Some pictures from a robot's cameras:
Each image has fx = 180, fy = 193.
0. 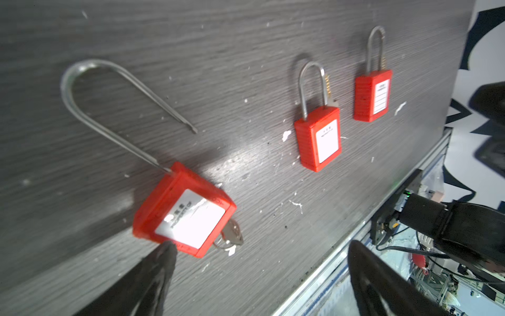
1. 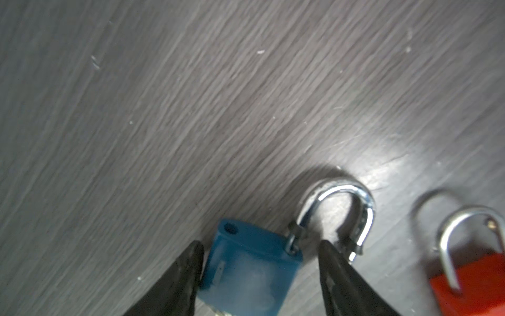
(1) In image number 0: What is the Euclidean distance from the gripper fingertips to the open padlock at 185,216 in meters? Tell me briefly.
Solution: 0.05 meters.
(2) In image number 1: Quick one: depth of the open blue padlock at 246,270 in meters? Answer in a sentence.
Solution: I'd say 0.08 meters.
